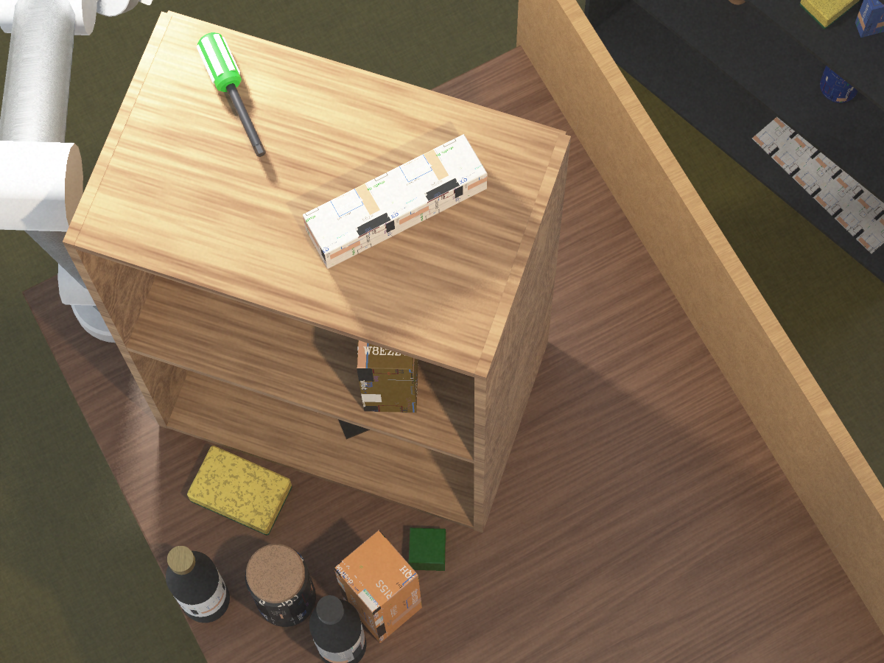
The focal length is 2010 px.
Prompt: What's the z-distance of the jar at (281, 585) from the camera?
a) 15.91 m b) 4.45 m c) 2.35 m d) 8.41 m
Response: c) 2.35 m

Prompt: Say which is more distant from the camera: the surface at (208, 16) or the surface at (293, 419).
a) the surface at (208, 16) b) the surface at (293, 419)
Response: a) the surface at (208, 16)

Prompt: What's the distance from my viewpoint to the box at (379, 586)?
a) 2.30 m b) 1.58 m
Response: a) 2.30 m

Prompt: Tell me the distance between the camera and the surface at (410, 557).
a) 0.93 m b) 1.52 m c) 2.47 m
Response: c) 2.47 m

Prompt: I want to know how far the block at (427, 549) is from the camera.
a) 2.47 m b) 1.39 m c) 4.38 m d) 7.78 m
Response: a) 2.47 m

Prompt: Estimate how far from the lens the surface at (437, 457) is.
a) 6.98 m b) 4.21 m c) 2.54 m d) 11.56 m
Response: c) 2.54 m

